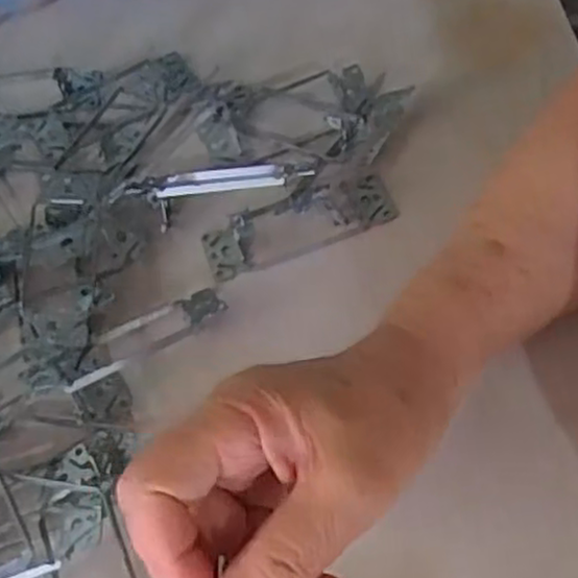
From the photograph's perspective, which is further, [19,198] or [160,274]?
[19,198]

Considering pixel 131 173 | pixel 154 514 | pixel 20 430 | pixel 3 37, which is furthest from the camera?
pixel 3 37

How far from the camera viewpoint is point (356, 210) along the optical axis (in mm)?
437

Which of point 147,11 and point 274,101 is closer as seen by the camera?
point 274,101

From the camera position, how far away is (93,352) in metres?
0.407

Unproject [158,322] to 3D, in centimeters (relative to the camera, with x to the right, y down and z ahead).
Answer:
(-7.0, 1.8, 41.3)

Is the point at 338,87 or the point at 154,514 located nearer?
the point at 154,514

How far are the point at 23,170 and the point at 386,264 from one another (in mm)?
230

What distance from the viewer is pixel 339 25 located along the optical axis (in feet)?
1.762

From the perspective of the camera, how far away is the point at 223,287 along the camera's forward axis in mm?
421

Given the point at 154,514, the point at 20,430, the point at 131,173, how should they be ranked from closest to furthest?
the point at 154,514 < the point at 20,430 < the point at 131,173

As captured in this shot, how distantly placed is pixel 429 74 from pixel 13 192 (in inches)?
10.61

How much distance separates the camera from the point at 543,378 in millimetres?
372

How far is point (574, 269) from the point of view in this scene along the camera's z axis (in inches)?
13.48

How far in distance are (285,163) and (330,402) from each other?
0.216m

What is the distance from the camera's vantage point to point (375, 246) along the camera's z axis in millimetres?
423

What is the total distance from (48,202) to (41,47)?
5.74 inches

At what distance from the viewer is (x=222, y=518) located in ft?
0.894

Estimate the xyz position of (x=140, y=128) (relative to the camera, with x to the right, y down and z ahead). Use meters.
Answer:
(-0.092, -0.100, 0.484)

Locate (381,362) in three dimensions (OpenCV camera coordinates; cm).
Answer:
(3.6, 2.8, 29.1)

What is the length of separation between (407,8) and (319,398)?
0.348 metres

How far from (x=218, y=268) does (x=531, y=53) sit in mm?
250

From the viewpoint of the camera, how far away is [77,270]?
43.1 cm
